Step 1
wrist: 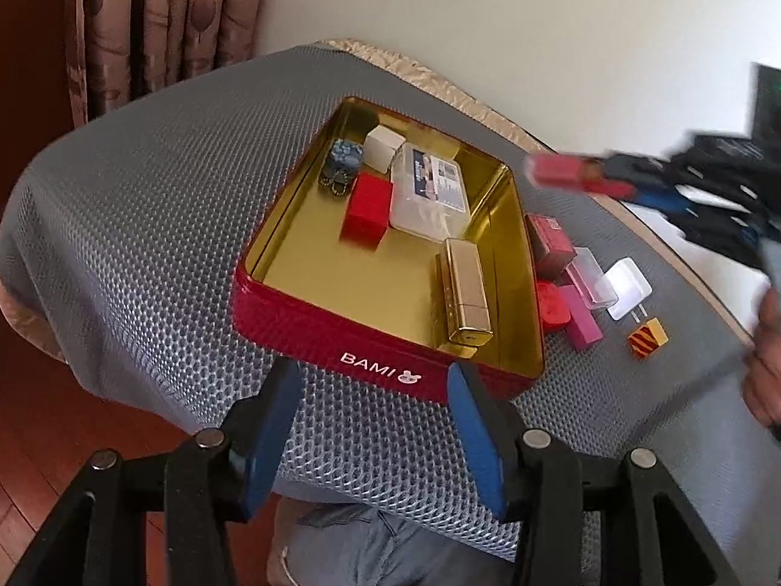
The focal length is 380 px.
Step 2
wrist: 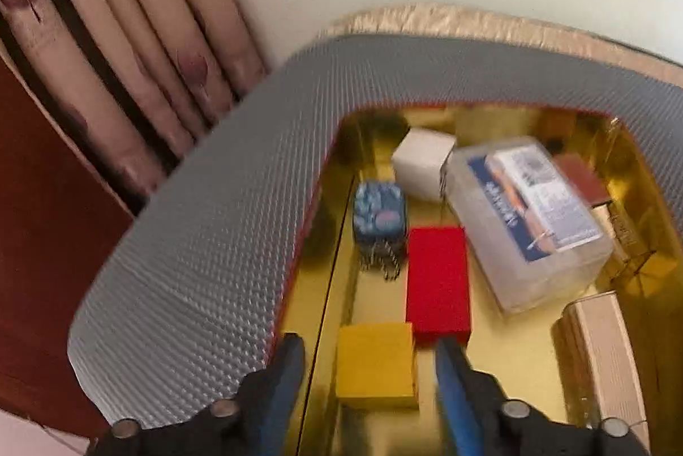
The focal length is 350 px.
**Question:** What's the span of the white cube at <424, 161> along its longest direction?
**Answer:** 41 mm

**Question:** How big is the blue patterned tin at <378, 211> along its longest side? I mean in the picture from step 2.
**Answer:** 48 mm

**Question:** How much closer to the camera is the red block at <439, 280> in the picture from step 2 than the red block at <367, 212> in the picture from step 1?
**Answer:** 121 mm

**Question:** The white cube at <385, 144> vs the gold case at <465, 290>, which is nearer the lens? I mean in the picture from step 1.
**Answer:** The gold case

